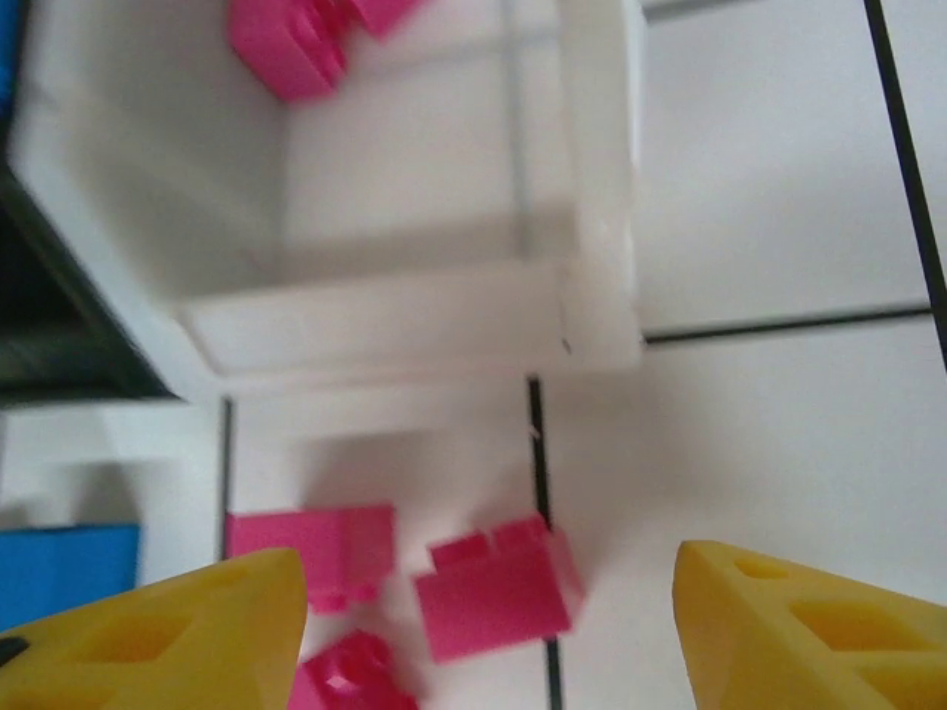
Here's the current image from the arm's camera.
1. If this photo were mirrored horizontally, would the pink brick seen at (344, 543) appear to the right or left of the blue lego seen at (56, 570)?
left
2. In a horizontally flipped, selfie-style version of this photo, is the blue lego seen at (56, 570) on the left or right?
right
